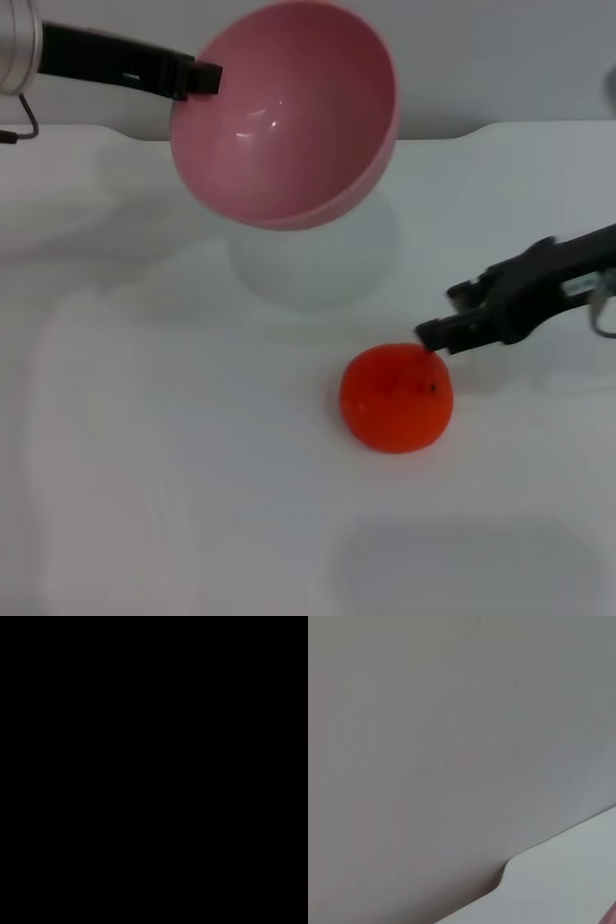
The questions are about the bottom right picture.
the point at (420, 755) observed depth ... 33.5 cm
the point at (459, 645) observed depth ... 30.2 cm
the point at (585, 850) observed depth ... 58.5 cm
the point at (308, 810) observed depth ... 29.5 cm
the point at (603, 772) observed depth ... 58.0 cm
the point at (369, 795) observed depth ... 32.4 cm
